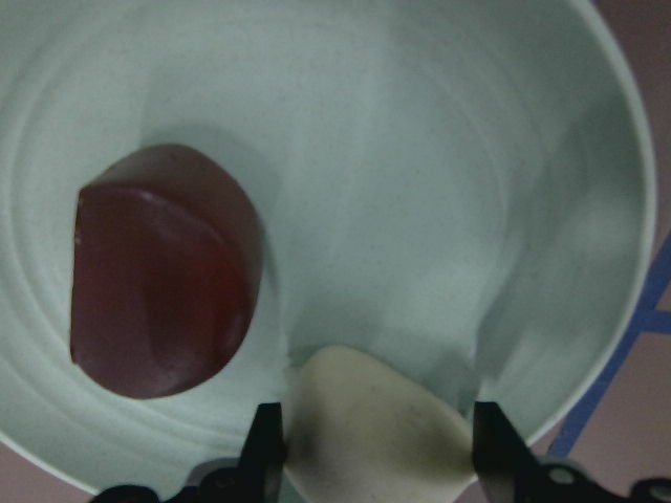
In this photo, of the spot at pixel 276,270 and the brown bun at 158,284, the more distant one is the spot at pixel 276,270.
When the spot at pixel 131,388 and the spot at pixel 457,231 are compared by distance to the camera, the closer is the spot at pixel 131,388.
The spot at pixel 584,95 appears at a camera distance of four inches.
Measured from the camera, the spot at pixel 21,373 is six inches away.
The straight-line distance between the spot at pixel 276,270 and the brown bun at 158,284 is two inches.
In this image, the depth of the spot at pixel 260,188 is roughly five inches.
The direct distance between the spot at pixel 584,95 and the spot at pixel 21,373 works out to seven inches.
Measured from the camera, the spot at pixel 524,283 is six inches away.
